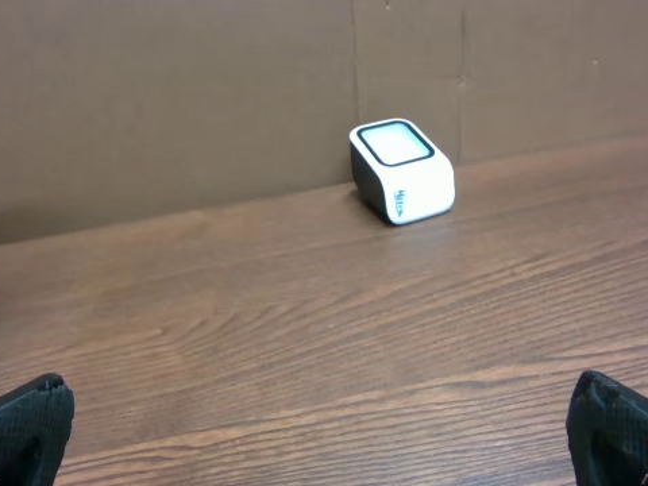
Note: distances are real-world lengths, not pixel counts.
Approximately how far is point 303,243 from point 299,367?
189 millimetres

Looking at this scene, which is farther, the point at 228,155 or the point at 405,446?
the point at 228,155

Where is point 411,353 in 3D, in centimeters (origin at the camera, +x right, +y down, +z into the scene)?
(6.6, 8.4, 33.6)

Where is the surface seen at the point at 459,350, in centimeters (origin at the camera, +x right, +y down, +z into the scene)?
(10.2, 8.1, 33.4)

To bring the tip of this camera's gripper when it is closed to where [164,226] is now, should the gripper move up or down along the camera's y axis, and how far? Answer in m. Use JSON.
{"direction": "up", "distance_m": 0.056}

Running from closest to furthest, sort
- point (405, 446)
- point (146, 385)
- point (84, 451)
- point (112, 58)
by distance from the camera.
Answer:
point (84, 451), point (405, 446), point (146, 385), point (112, 58)

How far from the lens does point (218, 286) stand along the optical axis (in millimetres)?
438

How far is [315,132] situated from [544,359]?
0.41 m

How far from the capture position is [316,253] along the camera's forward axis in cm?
47.6

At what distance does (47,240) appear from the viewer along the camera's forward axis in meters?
0.57

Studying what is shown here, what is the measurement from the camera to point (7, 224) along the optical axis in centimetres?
60.0

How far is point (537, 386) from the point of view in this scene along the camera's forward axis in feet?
0.98

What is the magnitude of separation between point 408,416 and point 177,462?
151 mm

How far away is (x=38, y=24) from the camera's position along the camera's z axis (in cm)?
49.3

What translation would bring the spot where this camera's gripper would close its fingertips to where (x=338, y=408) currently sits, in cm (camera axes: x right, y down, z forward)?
(1.5, 7.8, 20.3)

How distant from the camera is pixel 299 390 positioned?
1.030 ft

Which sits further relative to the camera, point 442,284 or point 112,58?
point 112,58

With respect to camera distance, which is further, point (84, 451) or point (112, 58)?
point (112, 58)

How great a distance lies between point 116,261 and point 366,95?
382 mm

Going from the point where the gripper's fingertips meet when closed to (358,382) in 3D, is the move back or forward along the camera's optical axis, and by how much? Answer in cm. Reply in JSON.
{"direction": "forward", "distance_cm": 22.1}

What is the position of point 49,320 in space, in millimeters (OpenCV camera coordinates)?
(-271, 77, 418)

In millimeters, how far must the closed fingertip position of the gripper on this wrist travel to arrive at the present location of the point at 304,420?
214

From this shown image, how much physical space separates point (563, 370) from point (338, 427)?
0.529ft

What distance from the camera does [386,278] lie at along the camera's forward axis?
0.42 m

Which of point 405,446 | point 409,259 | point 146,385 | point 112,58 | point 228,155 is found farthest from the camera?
point 228,155

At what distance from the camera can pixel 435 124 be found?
62.5 cm

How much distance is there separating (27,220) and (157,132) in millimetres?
232
